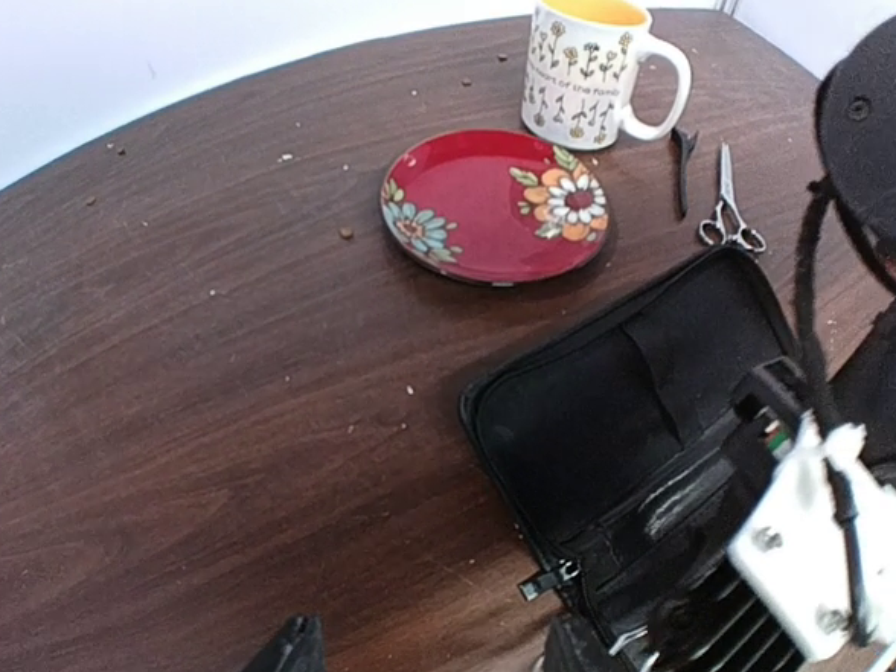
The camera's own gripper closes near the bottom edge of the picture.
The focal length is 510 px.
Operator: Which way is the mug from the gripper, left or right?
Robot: Right.
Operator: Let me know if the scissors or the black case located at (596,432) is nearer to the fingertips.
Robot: The black case.
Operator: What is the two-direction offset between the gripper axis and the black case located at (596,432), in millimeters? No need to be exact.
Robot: Right 82 mm and down 41 mm.
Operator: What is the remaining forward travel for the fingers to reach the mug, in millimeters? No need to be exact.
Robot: 298 mm.
